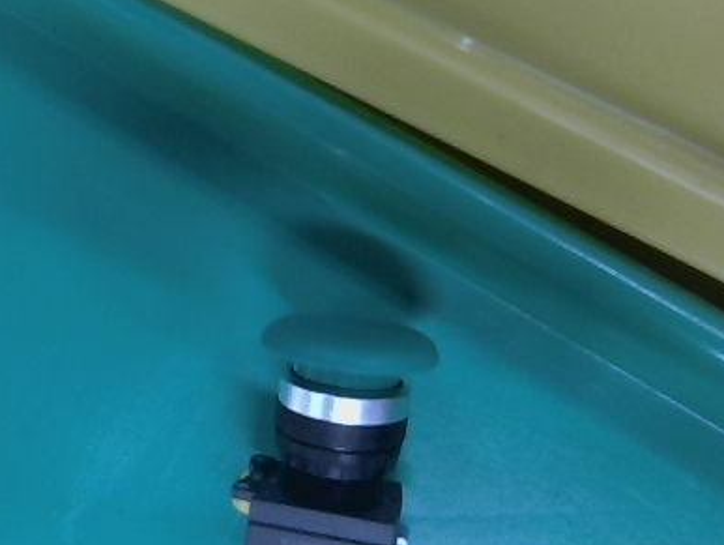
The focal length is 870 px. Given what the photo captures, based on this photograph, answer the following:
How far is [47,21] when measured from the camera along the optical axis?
0.206 meters

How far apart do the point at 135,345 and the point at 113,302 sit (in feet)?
0.040

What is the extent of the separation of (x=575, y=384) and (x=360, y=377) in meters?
0.056

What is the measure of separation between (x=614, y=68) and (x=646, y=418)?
0.080 metres

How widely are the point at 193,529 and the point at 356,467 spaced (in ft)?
0.193

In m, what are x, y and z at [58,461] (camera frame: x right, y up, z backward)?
(-0.079, -0.049, -0.219)

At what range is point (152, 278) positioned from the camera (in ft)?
0.699

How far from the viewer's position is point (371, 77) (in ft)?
0.579

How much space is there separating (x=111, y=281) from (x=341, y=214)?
2.38 inches

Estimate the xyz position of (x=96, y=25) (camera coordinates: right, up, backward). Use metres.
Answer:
(-0.060, 0.056, -0.192)

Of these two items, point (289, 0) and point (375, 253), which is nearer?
point (289, 0)

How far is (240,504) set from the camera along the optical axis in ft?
0.621

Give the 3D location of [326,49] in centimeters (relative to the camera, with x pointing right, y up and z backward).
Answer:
(-0.7, 4.5, -17.6)

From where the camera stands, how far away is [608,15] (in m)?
0.201

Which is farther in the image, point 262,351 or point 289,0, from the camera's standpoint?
point 262,351

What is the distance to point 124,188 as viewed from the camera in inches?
8.33

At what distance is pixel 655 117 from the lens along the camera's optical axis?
0.662 ft

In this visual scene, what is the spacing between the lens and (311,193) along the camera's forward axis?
208mm

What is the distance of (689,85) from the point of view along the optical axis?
7.92 inches

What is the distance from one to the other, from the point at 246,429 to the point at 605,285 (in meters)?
0.092

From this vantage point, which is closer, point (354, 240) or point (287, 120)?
point (287, 120)
